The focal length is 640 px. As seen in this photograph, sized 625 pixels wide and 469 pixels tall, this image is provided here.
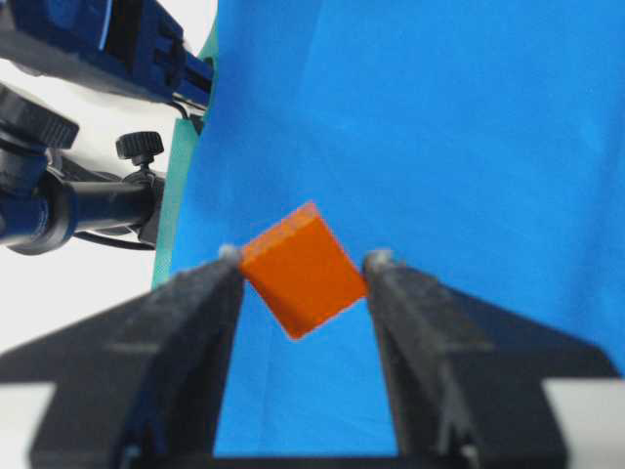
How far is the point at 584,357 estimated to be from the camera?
0.282ft

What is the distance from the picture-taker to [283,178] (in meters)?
0.358

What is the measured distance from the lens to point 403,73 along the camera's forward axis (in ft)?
1.150

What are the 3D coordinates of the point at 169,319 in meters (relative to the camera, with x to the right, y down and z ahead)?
(-0.023, 0.013, 0.104)

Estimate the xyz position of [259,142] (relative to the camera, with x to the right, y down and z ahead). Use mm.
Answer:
(-28, -57, 355)

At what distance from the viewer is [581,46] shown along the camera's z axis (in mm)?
339

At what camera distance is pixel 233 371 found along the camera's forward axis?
0.374 meters

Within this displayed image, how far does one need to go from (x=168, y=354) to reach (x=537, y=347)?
0.175 feet

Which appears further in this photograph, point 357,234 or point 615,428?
point 357,234

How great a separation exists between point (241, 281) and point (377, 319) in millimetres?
33

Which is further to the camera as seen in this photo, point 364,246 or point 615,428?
point 364,246

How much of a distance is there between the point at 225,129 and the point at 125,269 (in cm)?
13.9

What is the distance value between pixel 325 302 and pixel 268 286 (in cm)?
1.4

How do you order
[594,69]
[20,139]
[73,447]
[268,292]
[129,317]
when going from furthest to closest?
[594,69] → [20,139] → [268,292] → [129,317] → [73,447]

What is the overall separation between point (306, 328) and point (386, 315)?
2.7 cm

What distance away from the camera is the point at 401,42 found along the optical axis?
0.349 m

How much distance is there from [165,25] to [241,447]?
247mm

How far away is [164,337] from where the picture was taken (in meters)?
0.096

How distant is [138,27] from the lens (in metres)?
0.206

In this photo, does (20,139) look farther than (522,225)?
No

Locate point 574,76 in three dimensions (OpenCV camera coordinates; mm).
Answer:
(143, -90, 340)

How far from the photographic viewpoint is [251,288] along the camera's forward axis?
36.7cm

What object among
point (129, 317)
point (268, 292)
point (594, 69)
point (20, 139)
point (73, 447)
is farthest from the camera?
point (594, 69)
